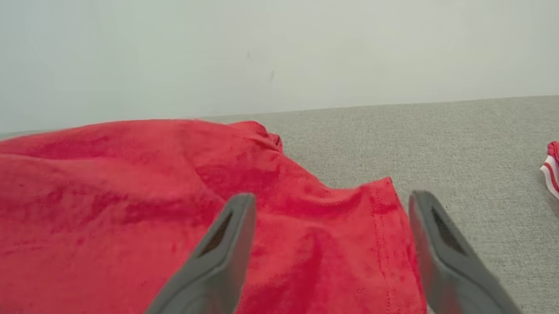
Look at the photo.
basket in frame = No
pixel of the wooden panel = Not in view
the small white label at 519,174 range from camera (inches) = Small white label not visible
point 54,90 depth value (inches) = 29.9
point 266,180 distance from viewpoint (inches) = 10.4
